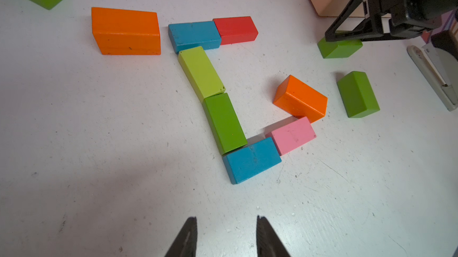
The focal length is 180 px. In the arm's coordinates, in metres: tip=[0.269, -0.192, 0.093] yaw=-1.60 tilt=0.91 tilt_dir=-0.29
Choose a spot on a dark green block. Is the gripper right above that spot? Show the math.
Dark green block: at (355, 88)
Spot straight below the gripper: (198, 217)
Gap right in the picture ≈ 0.217 m
Gap up in the picture ≈ 0.159 m
Picture right, in the arm's axes = (cos(yaw), sin(yaw)) = (cos(-1.60), sin(-1.60)) = (-0.029, -1.000)
Picture up, in the arm's axes = (-sin(yaw), cos(yaw)) = (1.000, -0.029)
Move = gap right × picture right + gap up × picture up = 0.217 × (-0.029, -1.000) + 0.159 × (1.000, -0.029) = (0.153, -0.222) m
Target = tip + move = (0.269, -0.192) + (0.153, -0.222) = (0.422, -0.414) m
Length of the move = √(0.153² + (-0.222)²) = 0.270 m
Lined up (within 0.02 m)? 0.270 ≥ 0.02, so no
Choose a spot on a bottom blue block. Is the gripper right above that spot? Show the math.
Bottom blue block: at (251, 160)
Spot straight below the gripper: (198, 217)
Gap right in the picture ≈ 0.051 m
Gap up in the picture ≈ 0.051 m
Picture right, in the arm's axes = (cos(yaw), sin(yaw)) = (cos(-1.60), sin(-1.60)) = (-0.029, -1.000)
Picture up, in the arm's axes = (-sin(yaw), cos(yaw)) = (1.000, -0.029)
Move = gap right × picture right + gap up × picture up = 0.051 × (-0.029, -1.000) + 0.051 × (1.000, -0.029) = (0.050, -0.052) m
Target = tip + move = (0.269, -0.192) + (0.050, -0.052) = (0.319, -0.244) m
Length of the move = √(0.050² + (-0.052)²) = 0.072 m
Lined up (within 0.02 m)? 0.072 ≥ 0.02, so no
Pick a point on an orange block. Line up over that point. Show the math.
Orange block: at (125, 30)
Spot straight below the gripper: (198, 217)
Gap right in the picture ≈ -0.088 m
Gap up in the picture ≈ 0.158 m
Picture right, in the arm's axes = (cos(yaw), sin(yaw)) = (cos(-1.60), sin(-1.60)) = (-0.029, -1.000)
Picture up, in the arm's axes = (-sin(yaw), cos(yaw)) = (1.000, -0.029)
Move = gap right × picture right + gap up × picture up = -0.088 × (-0.029, -1.000) + 0.158 × (1.000, -0.029) = (0.161, 0.083) m
Target = tip + move = (0.269, -0.192) + (0.161, 0.083) = (0.430, -0.109) m
Length of the move = √(0.161² + 0.083²) = 0.181 m
Lined up to begin with (within 0.02 m)? 0.181 ≥ 0.02, so no
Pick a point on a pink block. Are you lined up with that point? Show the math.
Pink block: at (292, 135)
Spot straight below the gripper: (198, 217)
Gap right in the picture ≈ 0.104 m
Gap up in the picture ≈ 0.082 m
Picture right, in the arm's axes = (cos(yaw), sin(yaw)) = (cos(-1.60), sin(-1.60)) = (-0.029, -1.000)
Picture up, in the arm's axes = (-sin(yaw), cos(yaw)) = (1.000, -0.029)
Move = gap right × picture right + gap up × picture up = 0.104 × (-0.029, -1.000) + 0.082 × (1.000, -0.029) = (0.079, -0.106) m
Target = tip + move = (0.269, -0.192) + (0.079, -0.106) = (0.348, -0.298) m
Length of the move = √(0.079² + (-0.106)²) = 0.132 m
Lined up (within 0.02 m)? 0.132 ≥ 0.02, so no
